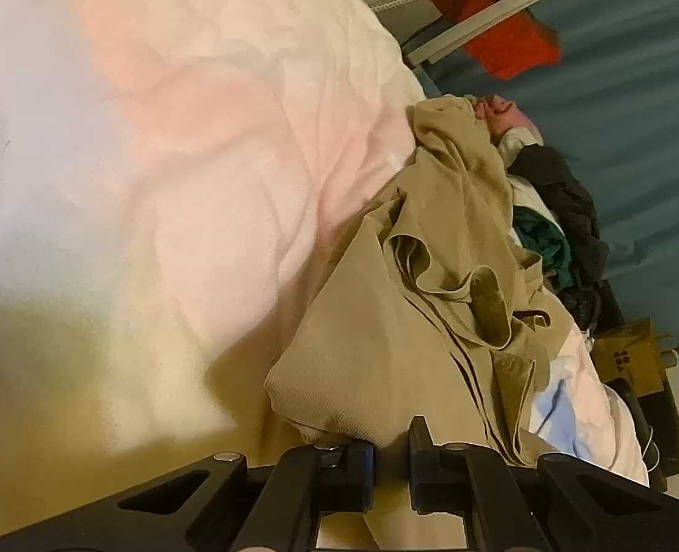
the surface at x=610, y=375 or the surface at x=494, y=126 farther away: The surface at x=610, y=375
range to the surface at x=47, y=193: 13.2 cm
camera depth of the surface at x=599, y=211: 146.5 cm
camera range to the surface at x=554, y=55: 93.7 cm
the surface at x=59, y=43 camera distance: 14.8 cm
